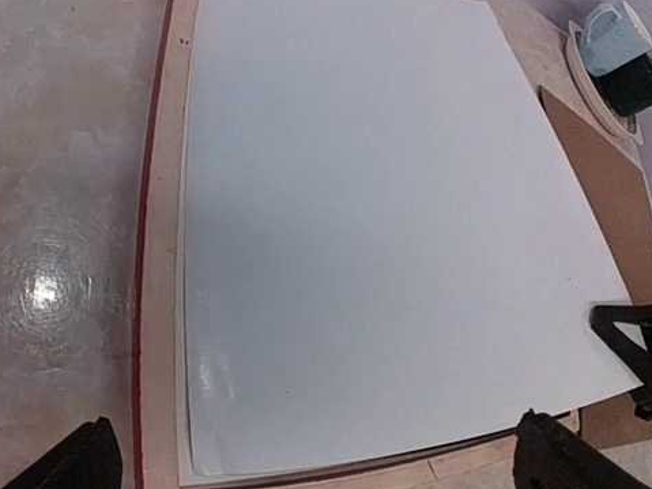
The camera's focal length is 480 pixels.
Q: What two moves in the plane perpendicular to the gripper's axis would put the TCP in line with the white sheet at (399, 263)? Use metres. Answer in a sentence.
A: Shift 0.052 meters right and 0.059 meters down.
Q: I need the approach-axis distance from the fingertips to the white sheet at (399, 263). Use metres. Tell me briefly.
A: The white sheet at (399, 263): 0.170 meters.
